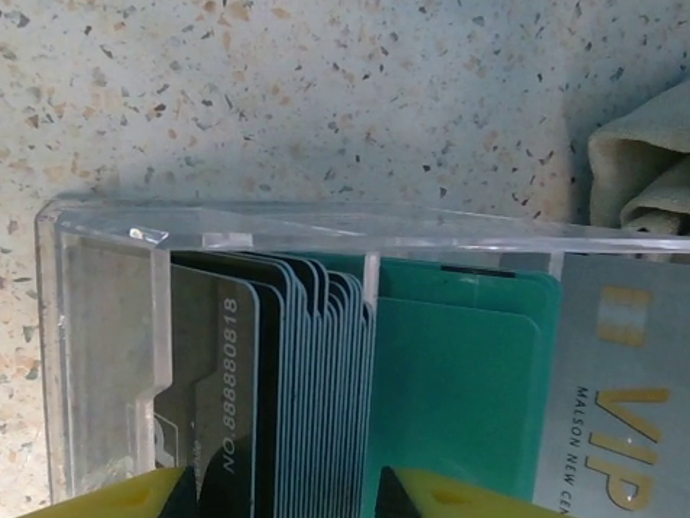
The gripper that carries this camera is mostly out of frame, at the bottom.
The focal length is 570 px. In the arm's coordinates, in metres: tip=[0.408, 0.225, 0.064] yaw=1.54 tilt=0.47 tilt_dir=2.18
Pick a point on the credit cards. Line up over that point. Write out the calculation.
Credit cards: pixel (314, 424)
Spot straight below the gripper: (288, 495)
Gap right in the image: about 0.001 m
Gap up in the image: about 0.016 m
Image right, in the arm's axes = (cos(yaw), sin(yaw)) = (cos(1.54), sin(1.54)) = (0.031, 1.000)
Image up, in the arm's axes = (-sin(yaw), cos(yaw)) = (-1.000, 0.031)
Move = gap right * image right + gap up * image up = 0.001 * (0.031, 1.000) + 0.016 * (-1.000, 0.031) = (-0.016, 0.001) m
Goal = tip + move = (0.408, 0.225) + (-0.016, 0.001) = (0.392, 0.226) m
Distance to move = sqrt((-0.016)^2 + 0.001^2) = 0.016 m
Lined up before moving (within 0.02 m)? 0.016 < 0.02, so yes
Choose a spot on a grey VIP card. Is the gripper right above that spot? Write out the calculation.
Grey VIP card: pixel (640, 394)
Spot straight below the gripper: (288, 495)
Gap right in the image: about 0.068 m
Gap up in the image: about 0.011 m
Image right, in the arm's axes = (cos(yaw), sin(yaw)) = (cos(1.54), sin(1.54)) = (0.031, 1.000)
Image up, in the arm's axes = (-sin(yaw), cos(yaw)) = (-1.000, 0.031)
Move = gap right * image right + gap up * image up = 0.068 * (0.031, 1.000) + 0.011 * (-1.000, 0.031) = (-0.009, 0.068) m
Goal = tip + move = (0.408, 0.225) + (-0.009, 0.068) = (0.399, 0.293) m
Distance to move = sqrt((-0.009)^2 + 0.068^2) = 0.069 m
Lined up (within 0.02 m)? 0.069 >= 0.02, so no
